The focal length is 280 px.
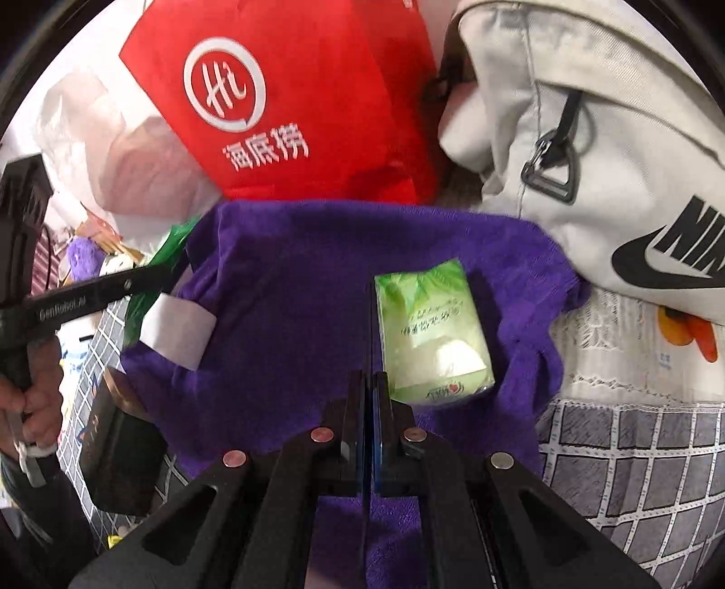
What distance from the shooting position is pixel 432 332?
0.131m

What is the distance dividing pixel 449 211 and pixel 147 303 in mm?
221

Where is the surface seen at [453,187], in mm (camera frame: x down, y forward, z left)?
(-105, 218, -74)

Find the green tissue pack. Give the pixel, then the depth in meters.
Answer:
[431,335], 0.131 meters

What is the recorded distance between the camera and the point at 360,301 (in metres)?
0.187

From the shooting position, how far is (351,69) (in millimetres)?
109

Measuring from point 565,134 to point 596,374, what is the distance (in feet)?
0.440

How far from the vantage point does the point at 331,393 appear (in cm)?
16.1

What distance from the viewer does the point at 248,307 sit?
0.215 meters

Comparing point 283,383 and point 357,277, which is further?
point 357,277

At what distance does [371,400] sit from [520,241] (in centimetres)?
11.7

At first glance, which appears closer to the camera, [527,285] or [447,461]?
[447,461]

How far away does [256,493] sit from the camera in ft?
0.198

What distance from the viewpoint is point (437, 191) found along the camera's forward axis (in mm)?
210

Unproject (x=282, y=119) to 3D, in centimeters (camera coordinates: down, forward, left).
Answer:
(-12.8, 15.0, 5.8)

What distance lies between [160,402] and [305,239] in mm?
185

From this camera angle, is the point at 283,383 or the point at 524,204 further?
the point at 283,383

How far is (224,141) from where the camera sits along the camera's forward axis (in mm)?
183
